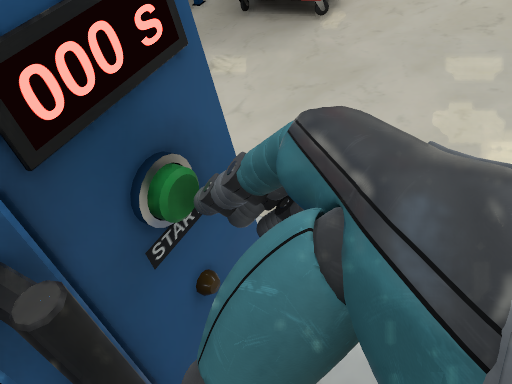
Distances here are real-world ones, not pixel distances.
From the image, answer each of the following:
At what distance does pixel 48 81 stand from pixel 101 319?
116mm

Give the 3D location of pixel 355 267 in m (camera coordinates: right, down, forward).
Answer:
(0.016, 0.013, 0.077)

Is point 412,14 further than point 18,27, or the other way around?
point 412,14

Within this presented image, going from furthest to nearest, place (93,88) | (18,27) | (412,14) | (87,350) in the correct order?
(412,14), (93,88), (18,27), (87,350)

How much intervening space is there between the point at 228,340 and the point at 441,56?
2428 mm

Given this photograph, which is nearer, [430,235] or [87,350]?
[430,235]

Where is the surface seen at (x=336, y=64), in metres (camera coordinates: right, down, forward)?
(0.414, -0.656, 2.397)

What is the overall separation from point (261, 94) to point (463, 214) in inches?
91.58

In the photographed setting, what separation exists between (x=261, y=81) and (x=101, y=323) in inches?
91.29

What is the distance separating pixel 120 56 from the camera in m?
0.191

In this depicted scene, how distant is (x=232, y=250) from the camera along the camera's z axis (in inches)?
12.06

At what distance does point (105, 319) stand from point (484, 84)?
2147 millimetres

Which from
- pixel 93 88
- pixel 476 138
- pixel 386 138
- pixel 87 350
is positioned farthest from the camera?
pixel 476 138

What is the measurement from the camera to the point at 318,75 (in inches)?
92.79

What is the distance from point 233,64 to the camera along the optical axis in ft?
8.643

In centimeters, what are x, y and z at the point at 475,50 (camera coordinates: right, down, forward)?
(104.6, -67.4, 222.1)

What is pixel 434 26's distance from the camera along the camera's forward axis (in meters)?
2.466

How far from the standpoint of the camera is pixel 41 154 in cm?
17.3

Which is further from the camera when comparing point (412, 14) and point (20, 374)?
point (412, 14)

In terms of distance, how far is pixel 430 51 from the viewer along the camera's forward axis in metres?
2.298

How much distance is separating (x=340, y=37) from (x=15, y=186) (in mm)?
2635

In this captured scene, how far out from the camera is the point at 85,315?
0.434 ft

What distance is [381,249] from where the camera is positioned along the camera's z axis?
73 millimetres
